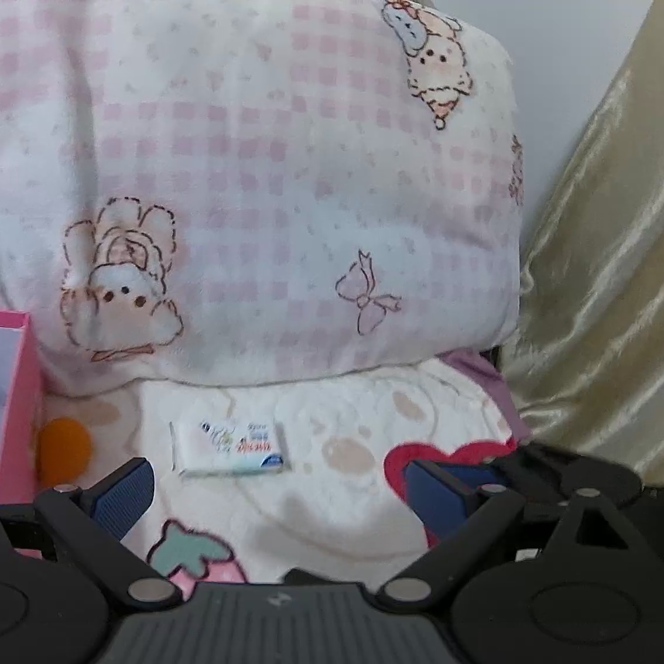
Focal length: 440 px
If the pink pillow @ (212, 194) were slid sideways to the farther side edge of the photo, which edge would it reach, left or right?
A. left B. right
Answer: B
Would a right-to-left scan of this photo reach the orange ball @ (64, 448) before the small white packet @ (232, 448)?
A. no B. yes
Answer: A
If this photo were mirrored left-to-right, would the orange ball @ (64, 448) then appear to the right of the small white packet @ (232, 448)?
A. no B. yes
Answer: B
